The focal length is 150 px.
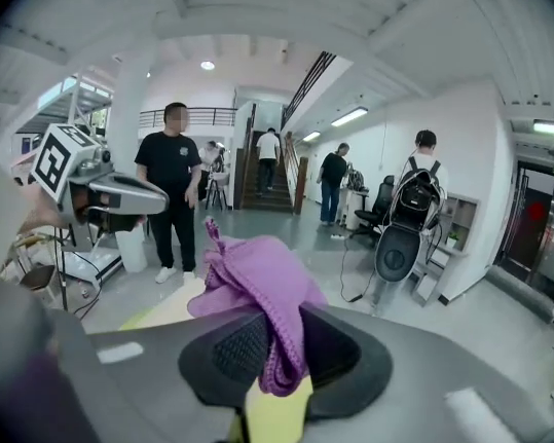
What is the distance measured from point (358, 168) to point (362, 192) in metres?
1.13

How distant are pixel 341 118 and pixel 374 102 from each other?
74.8 cm

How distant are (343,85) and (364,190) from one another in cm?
178.1

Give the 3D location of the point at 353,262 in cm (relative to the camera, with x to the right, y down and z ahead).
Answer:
(104.2, 56.5, 194.0)

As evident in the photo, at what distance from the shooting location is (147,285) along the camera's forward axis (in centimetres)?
129.3

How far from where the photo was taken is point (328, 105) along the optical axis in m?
2.56

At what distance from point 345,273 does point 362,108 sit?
2764 mm

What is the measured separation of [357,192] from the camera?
253.1cm

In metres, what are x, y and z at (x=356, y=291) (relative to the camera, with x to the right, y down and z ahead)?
(0.911, 0.812, 1.567)

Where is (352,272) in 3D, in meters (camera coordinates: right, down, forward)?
(1.025, 0.706, 1.921)

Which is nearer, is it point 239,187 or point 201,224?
point 201,224

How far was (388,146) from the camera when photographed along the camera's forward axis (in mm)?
2297

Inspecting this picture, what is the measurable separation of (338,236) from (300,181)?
5.301 ft

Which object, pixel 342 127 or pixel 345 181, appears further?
pixel 342 127

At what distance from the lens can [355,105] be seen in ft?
8.51

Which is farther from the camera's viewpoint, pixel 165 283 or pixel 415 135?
pixel 415 135

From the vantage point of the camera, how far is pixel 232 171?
10.219ft

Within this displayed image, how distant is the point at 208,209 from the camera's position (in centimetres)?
315.4

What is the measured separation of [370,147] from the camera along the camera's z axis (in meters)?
2.77

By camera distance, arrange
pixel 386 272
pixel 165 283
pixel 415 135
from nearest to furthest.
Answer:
pixel 386 272 → pixel 165 283 → pixel 415 135

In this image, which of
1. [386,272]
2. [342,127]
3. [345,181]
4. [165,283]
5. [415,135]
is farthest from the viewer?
[342,127]

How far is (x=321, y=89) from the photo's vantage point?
7.045 feet

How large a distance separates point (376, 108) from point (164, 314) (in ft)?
13.48
